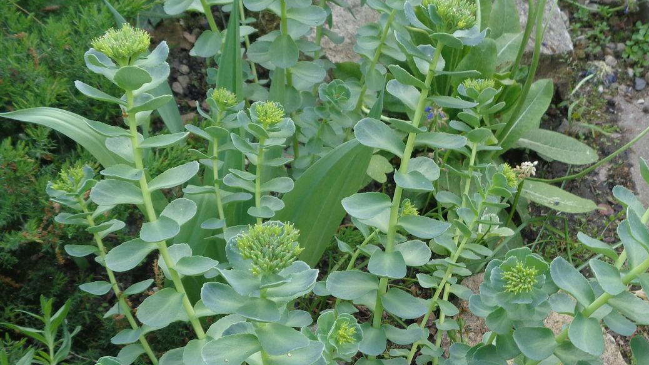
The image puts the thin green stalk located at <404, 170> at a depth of 71.4 centimeters.
